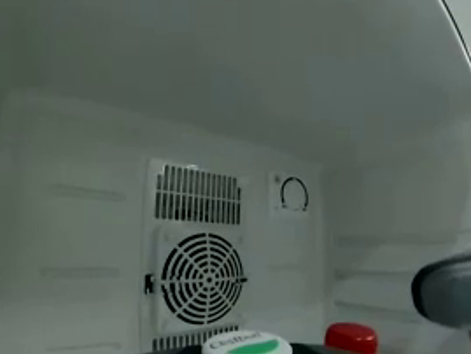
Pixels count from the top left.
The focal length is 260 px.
[request] Jaw opening for the round fan grille seen at (203,272)? No need to be exact. Don't use digits.
[reply] Eight centimetres
[request] Jaw opening for the moulded fan grille seen at (188,195)? No need to be exact. Don't use digits.
[reply] Five centimetres
[request] Need depth of the red cap from the camera. No need to be exact. Don't use digits.
[reply] Fourteen centimetres
